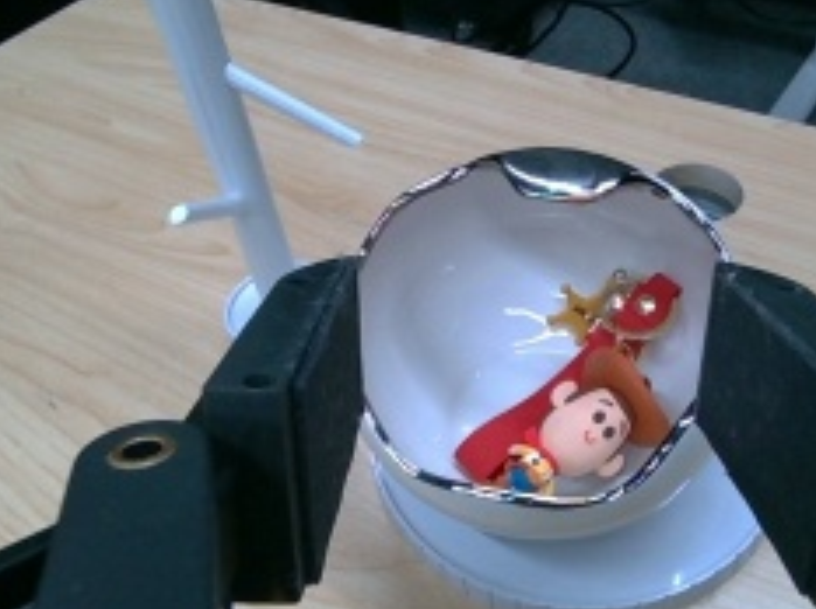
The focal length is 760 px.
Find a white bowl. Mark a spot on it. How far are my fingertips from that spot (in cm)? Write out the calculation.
Where the fingertips would meet: at (531, 338), depth ≈ 11.2 cm
White bowl: at (520, 225), depth ≈ 30.9 cm
Ahead = object depth - fingertip depth = 30.9 - 11.2 = 19.7 cm
Right of the fingertips ≈ 1.1 cm
Down from the fingertips ≈ -3.4 cm
Total distance = √(ahead² + right² + down²) = √(19.7² + 1.1² + (-3.4)²) = 20.0 cm
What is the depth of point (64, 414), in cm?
34.5
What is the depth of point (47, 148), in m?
0.492
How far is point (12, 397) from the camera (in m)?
0.354
